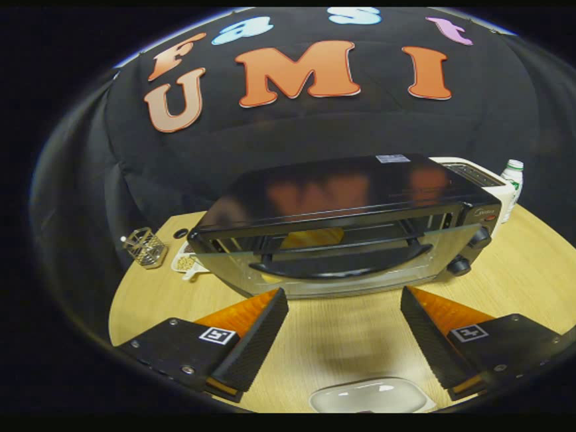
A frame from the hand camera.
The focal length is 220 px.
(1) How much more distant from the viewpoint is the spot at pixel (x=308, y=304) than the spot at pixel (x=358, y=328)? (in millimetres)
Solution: about 70 millimeters
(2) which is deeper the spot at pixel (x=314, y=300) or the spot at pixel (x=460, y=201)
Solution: the spot at pixel (x=314, y=300)
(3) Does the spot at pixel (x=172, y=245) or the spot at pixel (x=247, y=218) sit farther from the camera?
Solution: the spot at pixel (x=172, y=245)
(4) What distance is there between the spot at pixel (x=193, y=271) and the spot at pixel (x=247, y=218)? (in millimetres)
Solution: about 336 millimeters
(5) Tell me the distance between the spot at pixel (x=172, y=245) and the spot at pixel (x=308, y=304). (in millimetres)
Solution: about 544 millimeters
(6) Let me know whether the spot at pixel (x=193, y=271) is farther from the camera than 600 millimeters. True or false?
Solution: false
